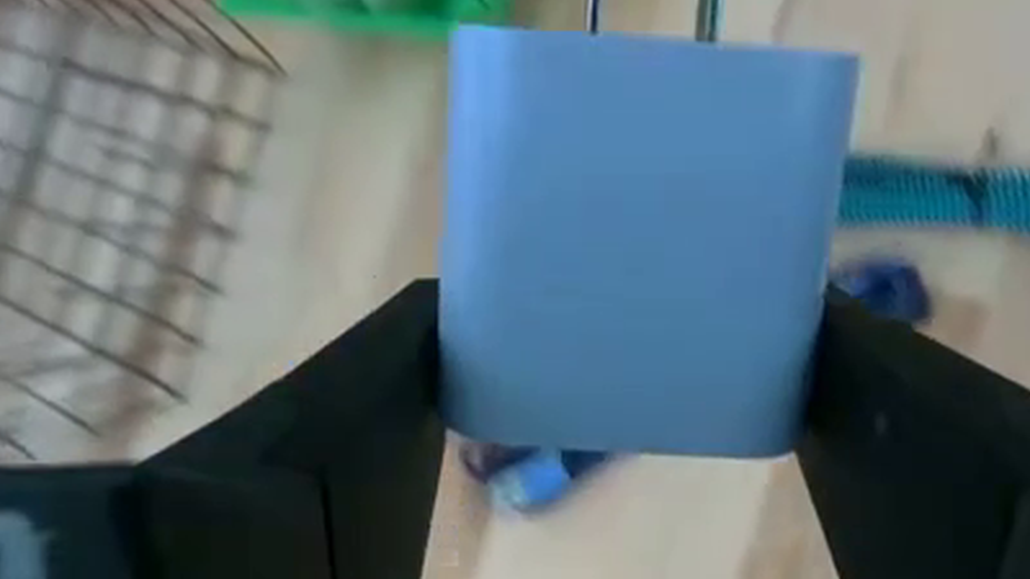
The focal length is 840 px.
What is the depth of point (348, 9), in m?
0.31
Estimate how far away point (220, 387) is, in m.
0.36
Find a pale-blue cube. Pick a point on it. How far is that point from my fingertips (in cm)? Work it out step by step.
Where the fingertips would meet: pixel (624, 319), depth ≈ 11.0 cm
Pale-blue cube: pixel (645, 227), depth ≈ 8.8 cm
Forward = object depth - fingertip depth = 8.8 - 11.0 = -2.2 cm
Right of the fingertips ≈ 0.0 cm
Down from the fingertips ≈ -1.3 cm
Straight-line distance = √(forward² + right² + down²) = √((-2.2)² + 0.0² + (-1.3)²) = 2.6 cm
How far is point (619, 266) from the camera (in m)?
0.09
